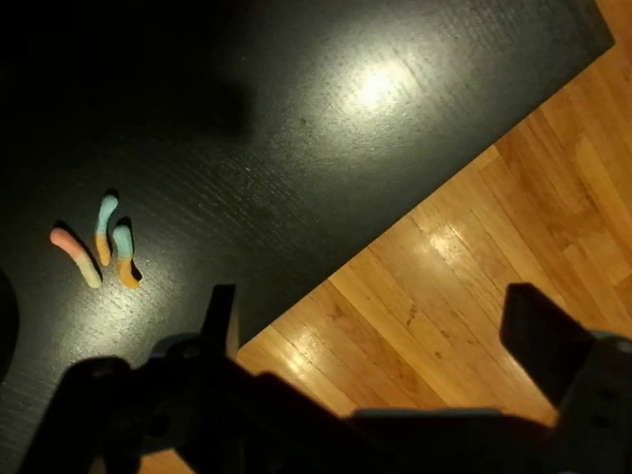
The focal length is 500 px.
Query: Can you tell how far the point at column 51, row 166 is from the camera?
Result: ~13.1 inches
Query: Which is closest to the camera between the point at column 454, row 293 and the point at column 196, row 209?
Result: the point at column 196, row 209
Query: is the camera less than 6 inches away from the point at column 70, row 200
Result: no
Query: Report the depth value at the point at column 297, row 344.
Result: ~52.8 inches
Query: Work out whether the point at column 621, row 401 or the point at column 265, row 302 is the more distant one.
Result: the point at column 265, row 302
